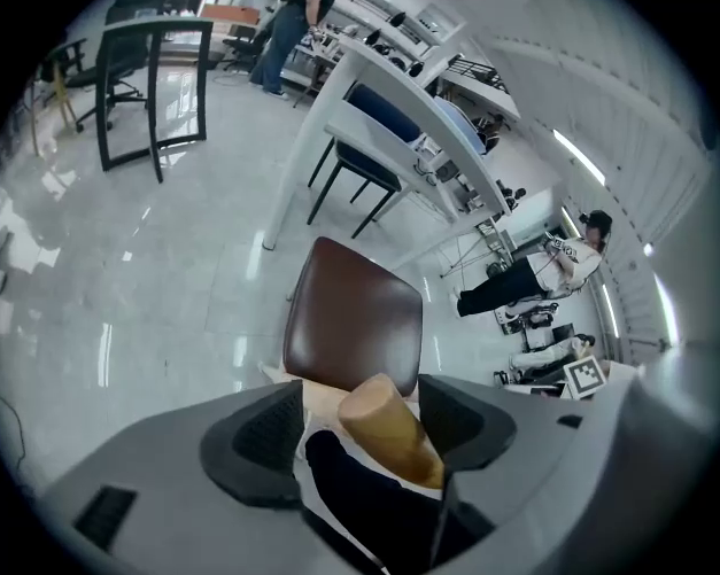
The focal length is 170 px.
From the camera, how far is the point at x=266, y=223? Use cm. About 78.5 centimetres.
Which is farther away in this picture, the point at x=328, y=254 or the point at x=419, y=183? The point at x=419, y=183.
What's the camera depth reading for the point at x=484, y=264? Use cm. About 304.6 centimetres.
Guess how far the point at x=373, y=365 is from the lens. Use cm. About 36.7 centimetres.
What is the depth value of the point at x=412, y=223? Use cm. About 170.2 centimetres.
Can you tell how far the point at x=447, y=177 is from the camera? Use cm. About 199.2 centimetres.
Estimate, in the real 3D scene, the distance from the point at x=412, y=223 to the point at x=373, y=365. Use cm. About 166.0 centimetres.
